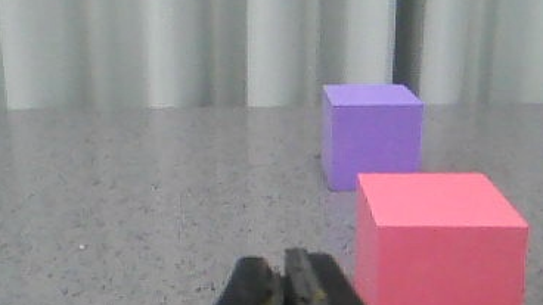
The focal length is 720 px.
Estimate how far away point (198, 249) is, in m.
0.404
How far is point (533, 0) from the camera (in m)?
0.726
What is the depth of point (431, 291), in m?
0.294
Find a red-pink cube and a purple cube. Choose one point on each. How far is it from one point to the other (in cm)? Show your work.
Red-pink cube: pixel (443, 239), depth ≈ 28.6 cm
Purple cube: pixel (371, 120), depth ≈ 47.9 cm
Gap across the image ≈ 5.3 cm
Depth gap = 47.9 - 28.6 = 19.3 cm
Total distance = sqrt(gap across the image^2 + depth gap^2) = sqrt(5.3^2 + 19.3^2) = 20.0 cm
